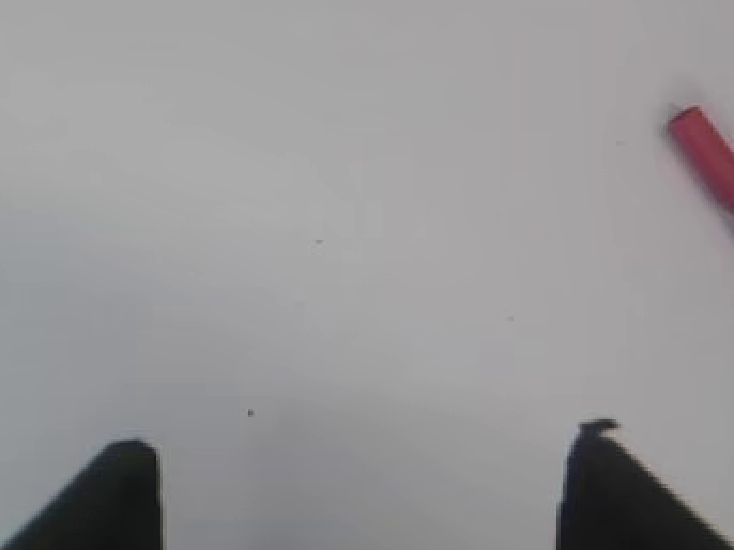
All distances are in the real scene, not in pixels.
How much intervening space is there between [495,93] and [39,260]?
148 millimetres

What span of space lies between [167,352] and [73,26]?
0.100 meters

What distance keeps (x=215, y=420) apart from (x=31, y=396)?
0.054m

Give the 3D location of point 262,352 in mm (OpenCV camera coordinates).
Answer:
(-32, 23, 319)

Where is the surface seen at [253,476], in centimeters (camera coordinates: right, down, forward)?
(-3.4, 6.1, 32.0)

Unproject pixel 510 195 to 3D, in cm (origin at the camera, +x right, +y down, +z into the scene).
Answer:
(4.5, -2.5, 33.3)

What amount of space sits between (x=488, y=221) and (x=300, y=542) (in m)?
0.115

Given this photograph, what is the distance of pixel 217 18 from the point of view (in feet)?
1.026

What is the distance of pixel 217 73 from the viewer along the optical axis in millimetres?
313

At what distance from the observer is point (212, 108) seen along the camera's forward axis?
313 mm

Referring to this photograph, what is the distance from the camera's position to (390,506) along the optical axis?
1.077 feet

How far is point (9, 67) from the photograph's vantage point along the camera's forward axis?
0.988 feet

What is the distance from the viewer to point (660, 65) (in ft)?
1.122

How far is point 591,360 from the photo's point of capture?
340mm

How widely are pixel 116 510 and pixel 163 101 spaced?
226 millimetres

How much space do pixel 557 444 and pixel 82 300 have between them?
0.154m

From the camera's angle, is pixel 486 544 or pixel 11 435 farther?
pixel 486 544

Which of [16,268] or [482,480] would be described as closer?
[16,268]

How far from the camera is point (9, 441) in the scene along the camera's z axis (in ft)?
1.000

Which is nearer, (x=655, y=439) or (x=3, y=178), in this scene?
(x=3, y=178)

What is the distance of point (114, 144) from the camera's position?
30.8 cm
